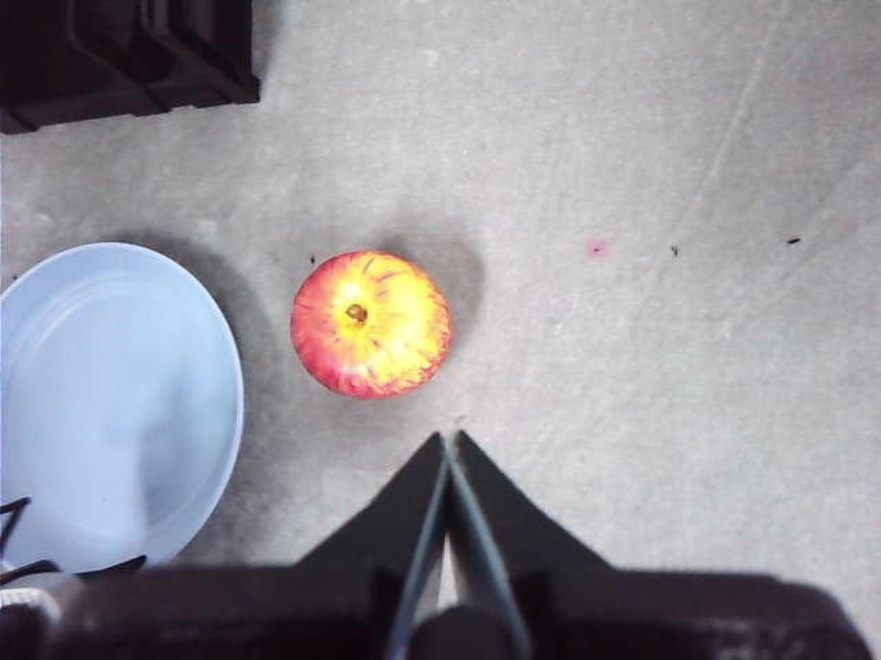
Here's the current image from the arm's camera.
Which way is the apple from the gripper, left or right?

left

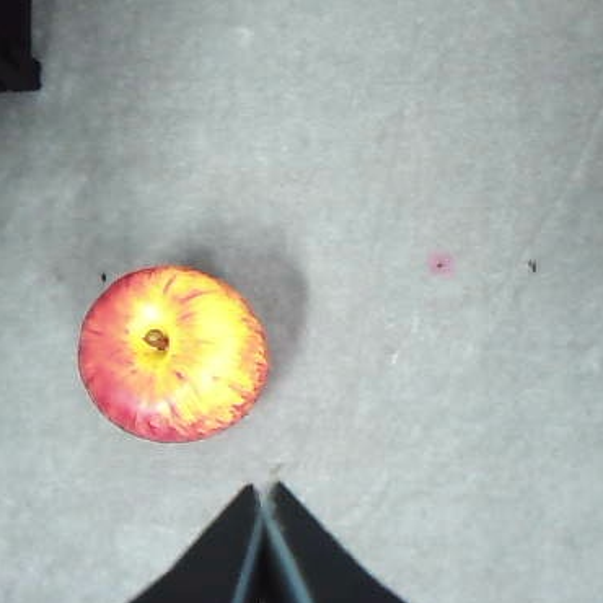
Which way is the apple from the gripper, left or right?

left

